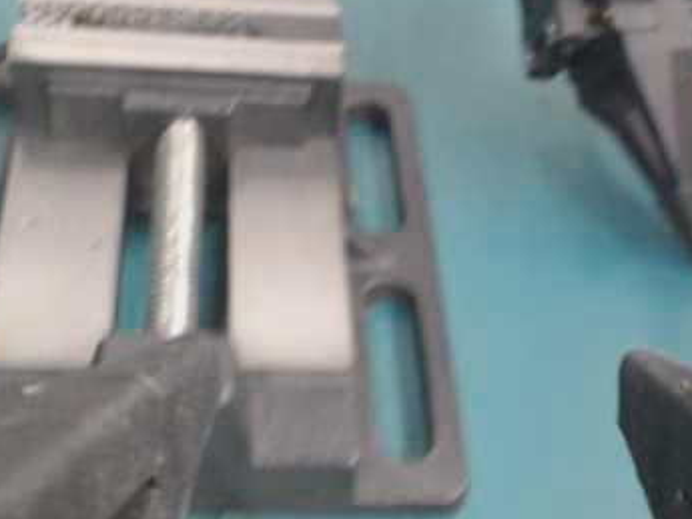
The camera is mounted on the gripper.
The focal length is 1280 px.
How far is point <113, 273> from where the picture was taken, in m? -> 0.371 m
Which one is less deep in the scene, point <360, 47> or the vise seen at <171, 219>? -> the vise seen at <171, 219>
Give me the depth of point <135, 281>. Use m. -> 0.405 m
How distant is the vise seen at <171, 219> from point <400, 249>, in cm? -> 8.5 cm
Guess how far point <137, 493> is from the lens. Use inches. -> 5.4 in
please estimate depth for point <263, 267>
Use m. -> 0.377 m
